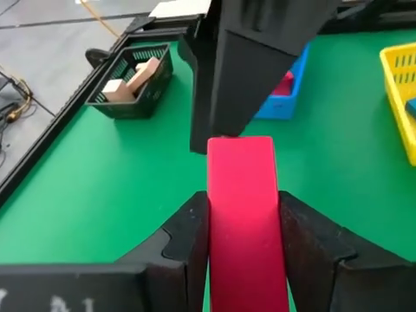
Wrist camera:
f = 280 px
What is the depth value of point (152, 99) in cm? 49.6
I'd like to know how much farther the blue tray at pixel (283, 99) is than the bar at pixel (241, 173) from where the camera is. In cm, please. 24.2
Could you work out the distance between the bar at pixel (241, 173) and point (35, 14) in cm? 482.2
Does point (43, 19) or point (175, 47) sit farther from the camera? point (43, 19)
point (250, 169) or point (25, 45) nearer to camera point (250, 169)
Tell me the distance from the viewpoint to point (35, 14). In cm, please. 386.6
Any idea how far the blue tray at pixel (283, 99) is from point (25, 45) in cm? 387.7
